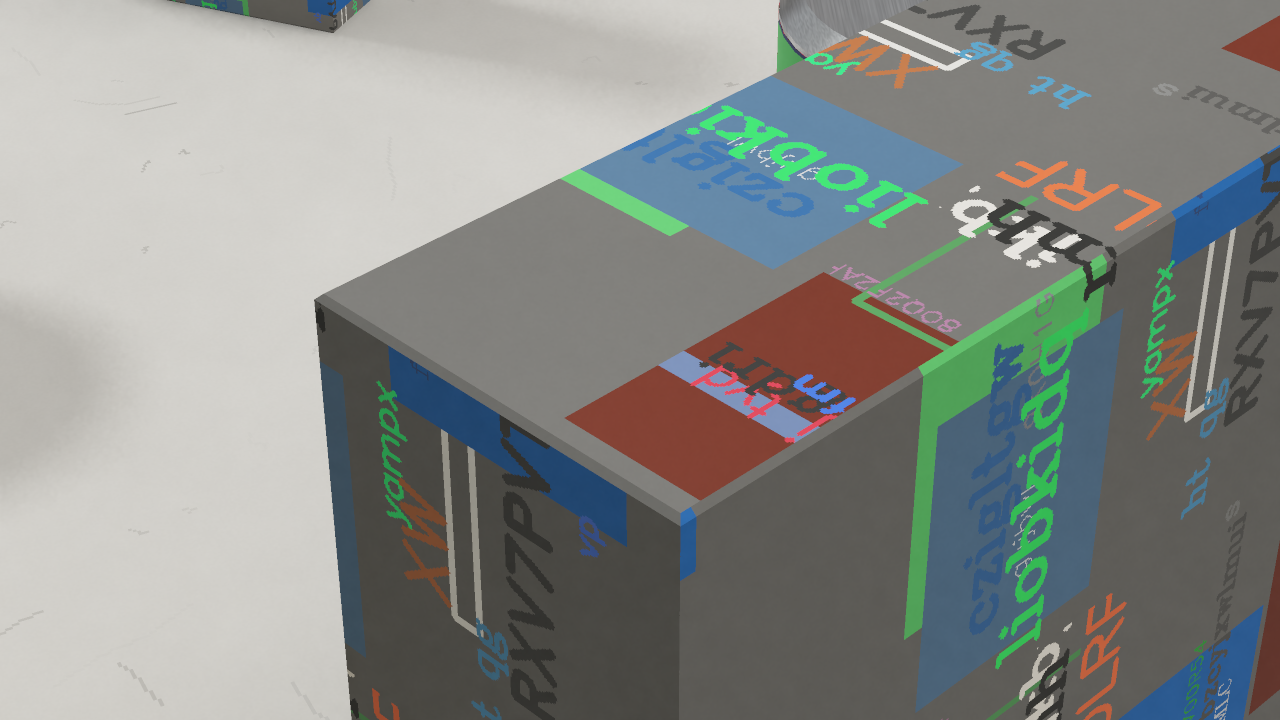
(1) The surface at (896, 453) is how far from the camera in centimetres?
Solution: 27.5 cm.
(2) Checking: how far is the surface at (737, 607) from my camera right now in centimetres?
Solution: 26.5 cm.
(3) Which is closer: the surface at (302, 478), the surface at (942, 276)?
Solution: The surface at (942, 276).
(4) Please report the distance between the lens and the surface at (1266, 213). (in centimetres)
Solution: 31.5 cm.
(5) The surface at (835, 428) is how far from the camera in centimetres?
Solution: 26.4 cm.
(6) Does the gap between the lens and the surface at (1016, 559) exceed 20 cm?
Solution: Yes.
